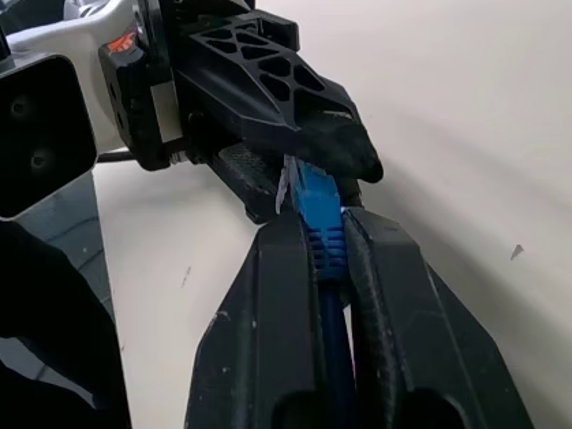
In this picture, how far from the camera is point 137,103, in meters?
Point 137,103 sits about 0.170 meters away.
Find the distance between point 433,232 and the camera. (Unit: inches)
It's about 8.5 inches away.
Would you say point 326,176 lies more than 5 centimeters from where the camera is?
Yep
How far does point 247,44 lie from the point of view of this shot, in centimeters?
Its depth is about 15.5 centimeters.
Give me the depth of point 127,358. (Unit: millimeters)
The camera is 256 millimeters from point 127,358.
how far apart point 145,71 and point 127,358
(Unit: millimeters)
About 148 millimeters, straight-line.
